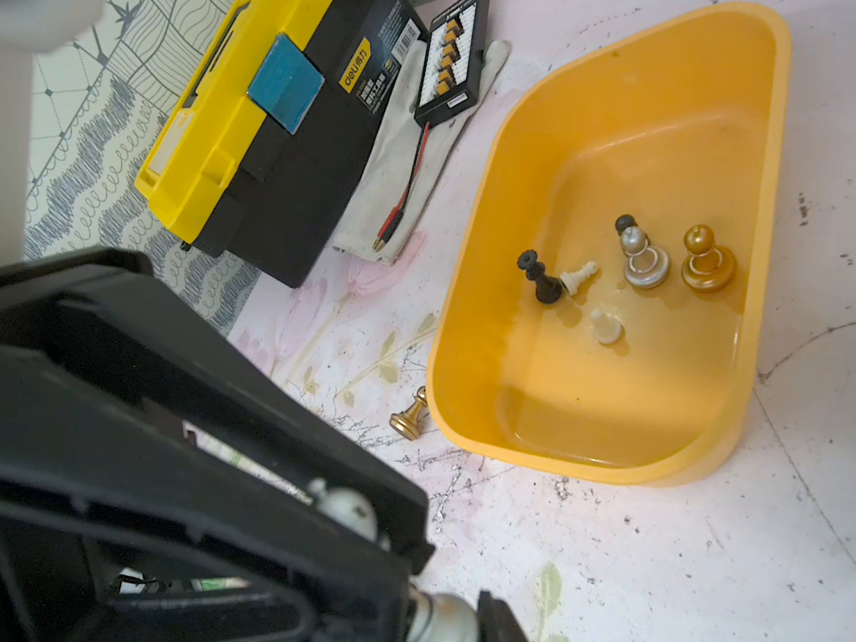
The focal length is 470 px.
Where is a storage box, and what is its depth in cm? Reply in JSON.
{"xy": [619, 402], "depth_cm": 26.6}
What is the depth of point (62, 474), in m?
0.061
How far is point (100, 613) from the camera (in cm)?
8.6
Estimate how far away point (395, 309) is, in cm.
43.6
